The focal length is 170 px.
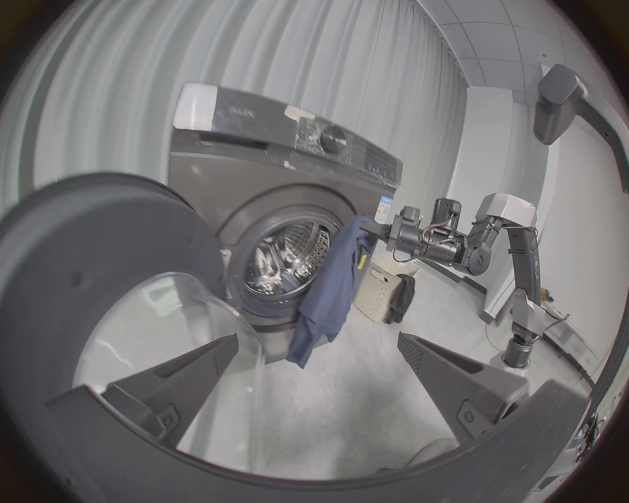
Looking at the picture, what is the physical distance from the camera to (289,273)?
79.1cm

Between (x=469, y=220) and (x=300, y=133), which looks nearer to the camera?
(x=300, y=133)

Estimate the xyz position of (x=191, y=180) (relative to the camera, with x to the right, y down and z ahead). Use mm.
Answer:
(-206, -119, 234)

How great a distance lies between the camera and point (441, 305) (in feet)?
4.303

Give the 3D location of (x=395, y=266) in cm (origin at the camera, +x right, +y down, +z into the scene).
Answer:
(61.5, 11.5, 119.6)

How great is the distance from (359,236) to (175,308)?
0.337 meters

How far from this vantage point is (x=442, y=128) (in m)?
1.226

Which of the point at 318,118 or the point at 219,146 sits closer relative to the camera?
the point at 219,146

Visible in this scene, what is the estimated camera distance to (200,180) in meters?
0.242

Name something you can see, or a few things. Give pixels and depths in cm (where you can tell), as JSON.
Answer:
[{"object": "light curtain", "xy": [315, 71]}, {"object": "cream laundry basket", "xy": [384, 291], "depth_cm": 91.2}]

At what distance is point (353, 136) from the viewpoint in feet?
1.121

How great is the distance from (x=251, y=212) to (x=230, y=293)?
0.206 metres

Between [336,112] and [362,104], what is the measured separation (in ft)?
0.602

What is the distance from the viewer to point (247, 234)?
33.9 cm

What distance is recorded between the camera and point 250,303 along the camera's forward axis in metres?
0.425

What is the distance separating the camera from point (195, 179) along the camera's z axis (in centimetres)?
23.6

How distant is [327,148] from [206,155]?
23.1 cm

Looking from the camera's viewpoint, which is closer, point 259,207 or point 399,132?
point 259,207
